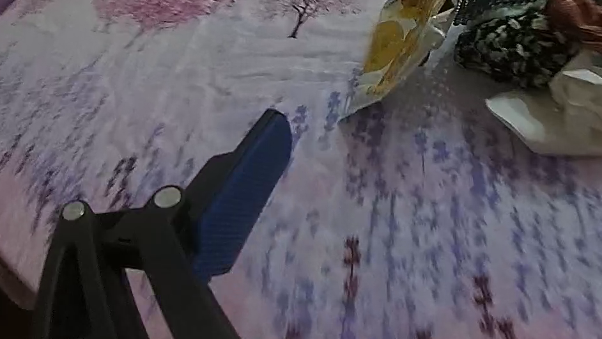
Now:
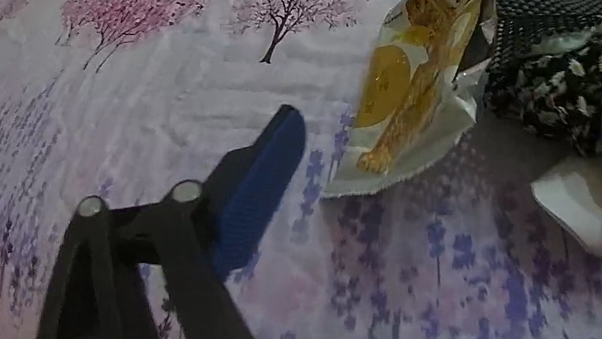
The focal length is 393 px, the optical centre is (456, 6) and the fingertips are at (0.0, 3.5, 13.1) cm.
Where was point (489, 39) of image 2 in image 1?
[454, 1]
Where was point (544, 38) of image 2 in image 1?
[494, 7]
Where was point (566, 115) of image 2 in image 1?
[508, 53]
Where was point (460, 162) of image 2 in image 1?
[438, 96]
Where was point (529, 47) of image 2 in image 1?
[483, 12]
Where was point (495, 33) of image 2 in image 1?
[460, 3]
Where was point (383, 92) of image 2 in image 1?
[384, 50]
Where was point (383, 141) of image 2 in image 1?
[385, 77]
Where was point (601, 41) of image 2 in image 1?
[535, 12]
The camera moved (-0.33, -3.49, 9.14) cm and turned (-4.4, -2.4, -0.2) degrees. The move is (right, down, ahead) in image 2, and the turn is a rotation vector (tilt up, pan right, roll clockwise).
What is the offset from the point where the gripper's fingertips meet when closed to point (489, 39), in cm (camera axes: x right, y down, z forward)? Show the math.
Match in image 1: (454, 1)
Lens distortion: small
With the camera's turn undone = (454, 1) rotated by (4.4, 2.4, 0.2) degrees = (471, -29)
Shift in y = -29 − 39 = -68 px
Pixels from centre = -29 − 6 = -35 px
Depth = (focal length × move down − pixels from centre × move ahead) / shift = (393 × (-3.49) − (-35) × 9.14) / (-68) = (-1371.57 − (-319.9)) / (-68) = -1051.67 / (-68) = 15.5 cm
Right of the camera = (x − centre x) × depth / focal length = (489 − 456) × 15.5 / 393 = 1.3 cm
Down from the camera = (y − centre y) × depth / focal length = (39 − 6) × 15.5 / 393 = 1.3 cm
Offset = (right, down, depth) − fingertips = (1.3, 1.3, 15.5) − (0.0, 3.5, 13.1) = (1.3, -2.2, 2.4) cm
Would the fingertips close on that exact spot? no
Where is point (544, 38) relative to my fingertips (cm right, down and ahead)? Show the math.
Match in image 1: (494, 7)
Lens distortion: small
With the camera's turn undone = (494, 7) rotated by (4.4, 2.4, 0.2) degrees = (511, -23)
Shift in y = -23 − 38 = -61 px
Pixels from centre = -23 − 6 = -29 px
Depth = (focal length × move down − pixels from centre × move ahead) / shift = (393 × (-3.49) − (-29) × 9.14) / (-61) = (-1371.57 − (-265.06)) / (-61) = -1106.51 / (-61) = 18.1 cm
Right of the camera = (x − centre x) × depth / focal length = (544 − 456) × 18.1 / 393 = 4.1 cm
Down from the camera = (y − centre y) × depth / focal length = (38 − 6) × 18.1 / 393 = 1.5 cm
Offset = (right, down, depth) − fingertips = (4.1, 1.5, 18.1) − (0.0, 3.5, 13.1) = (4.1, -2.0, 5.0) cm
Would the fingertips close on that exact spot? no
